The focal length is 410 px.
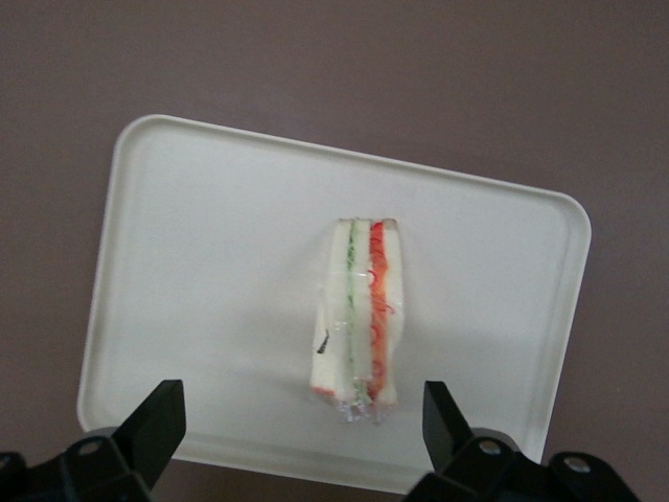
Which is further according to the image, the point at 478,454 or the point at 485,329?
the point at 485,329

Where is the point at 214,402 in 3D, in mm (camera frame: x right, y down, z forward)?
(-99, 117, 325)

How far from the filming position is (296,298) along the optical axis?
0.323 metres

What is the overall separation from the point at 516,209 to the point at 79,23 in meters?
0.368

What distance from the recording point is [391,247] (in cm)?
29.7

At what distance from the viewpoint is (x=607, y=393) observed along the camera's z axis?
1.104ft

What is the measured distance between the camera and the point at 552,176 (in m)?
0.324

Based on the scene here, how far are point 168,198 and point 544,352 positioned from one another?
0.326 m

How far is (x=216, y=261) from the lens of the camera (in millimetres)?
319

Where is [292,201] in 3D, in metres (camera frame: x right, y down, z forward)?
(-0.035, -0.043, 0.318)

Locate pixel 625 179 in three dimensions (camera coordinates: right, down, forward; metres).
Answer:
(0.233, -0.062, 0.326)

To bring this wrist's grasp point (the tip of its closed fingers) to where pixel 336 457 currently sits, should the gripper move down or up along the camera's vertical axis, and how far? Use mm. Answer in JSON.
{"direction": "down", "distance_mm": 113}

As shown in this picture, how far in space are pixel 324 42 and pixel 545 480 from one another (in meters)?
0.314

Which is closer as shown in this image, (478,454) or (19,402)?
(478,454)

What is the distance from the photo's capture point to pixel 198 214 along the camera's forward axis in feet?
1.037

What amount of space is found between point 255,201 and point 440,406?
0.762 feet

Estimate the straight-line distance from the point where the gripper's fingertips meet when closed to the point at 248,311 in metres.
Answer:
0.169

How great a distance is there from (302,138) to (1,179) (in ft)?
0.769

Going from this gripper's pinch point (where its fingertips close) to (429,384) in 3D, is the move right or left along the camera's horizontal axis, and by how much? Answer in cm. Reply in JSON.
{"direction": "right", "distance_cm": 4.4}

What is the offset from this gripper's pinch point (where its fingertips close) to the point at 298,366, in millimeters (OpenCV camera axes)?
(-19, 36, 162)

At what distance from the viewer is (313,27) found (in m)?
0.312

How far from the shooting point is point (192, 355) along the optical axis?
0.322 m

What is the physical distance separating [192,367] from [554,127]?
347 mm

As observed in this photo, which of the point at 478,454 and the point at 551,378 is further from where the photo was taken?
the point at 551,378

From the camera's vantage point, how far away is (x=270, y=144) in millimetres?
315
